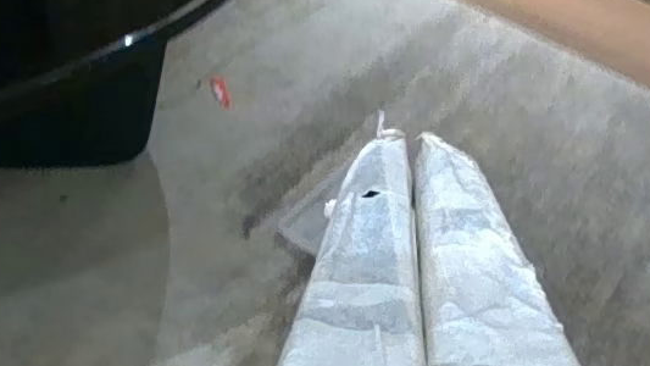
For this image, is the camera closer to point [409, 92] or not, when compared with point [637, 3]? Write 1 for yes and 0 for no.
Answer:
1
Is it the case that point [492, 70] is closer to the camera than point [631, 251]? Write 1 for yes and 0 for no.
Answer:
0
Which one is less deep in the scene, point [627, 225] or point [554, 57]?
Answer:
point [627, 225]
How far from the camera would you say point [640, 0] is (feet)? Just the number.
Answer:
5.2
